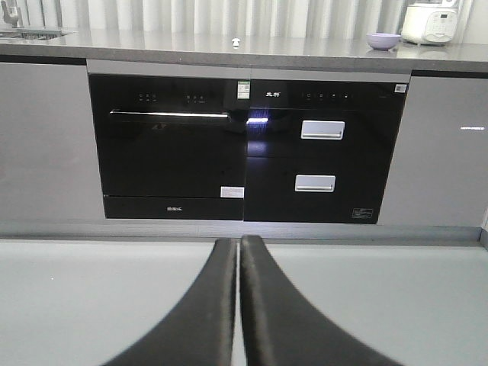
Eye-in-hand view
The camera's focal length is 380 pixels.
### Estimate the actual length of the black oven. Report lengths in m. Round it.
1.2m

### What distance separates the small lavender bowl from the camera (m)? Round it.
1.5m

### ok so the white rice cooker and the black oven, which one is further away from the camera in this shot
The white rice cooker

